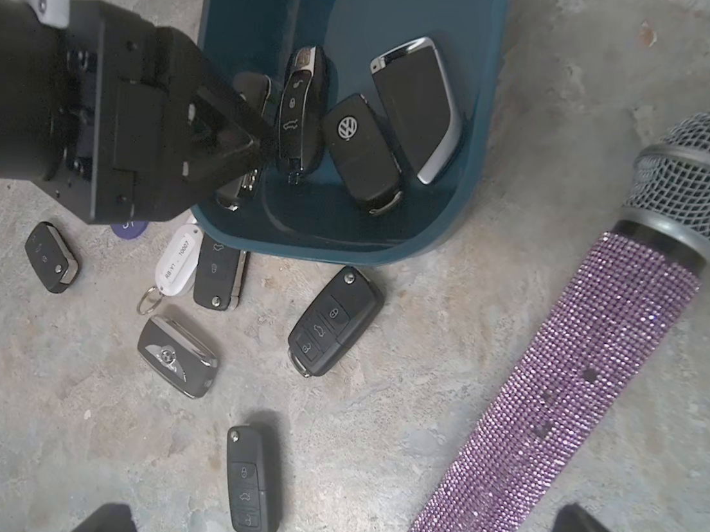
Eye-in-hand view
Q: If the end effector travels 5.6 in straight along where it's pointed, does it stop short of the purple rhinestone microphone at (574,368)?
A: no
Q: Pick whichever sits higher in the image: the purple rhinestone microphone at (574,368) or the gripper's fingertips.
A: the purple rhinestone microphone at (574,368)
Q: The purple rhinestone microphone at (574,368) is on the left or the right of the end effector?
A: right
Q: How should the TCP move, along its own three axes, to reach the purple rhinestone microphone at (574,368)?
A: 3.8 in right; 1.1 in down; 3.3 in forward
